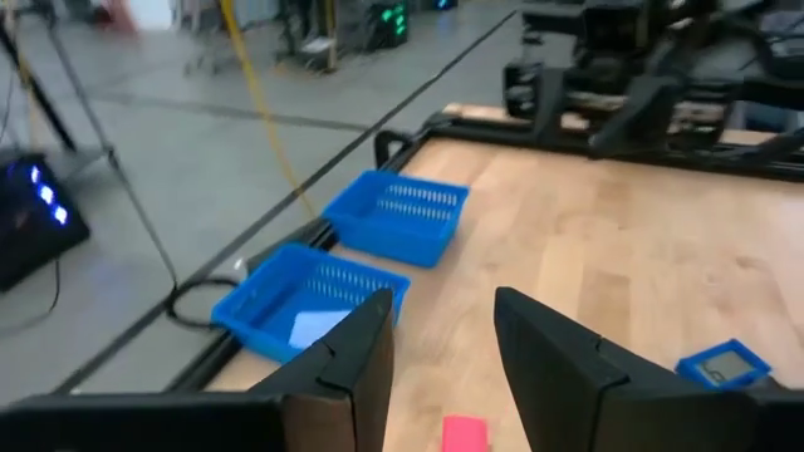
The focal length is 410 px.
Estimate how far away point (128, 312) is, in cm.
162.1
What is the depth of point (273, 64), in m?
4.621
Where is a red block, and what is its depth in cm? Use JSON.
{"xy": [465, 432], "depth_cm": 28.5}
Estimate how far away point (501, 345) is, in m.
0.099
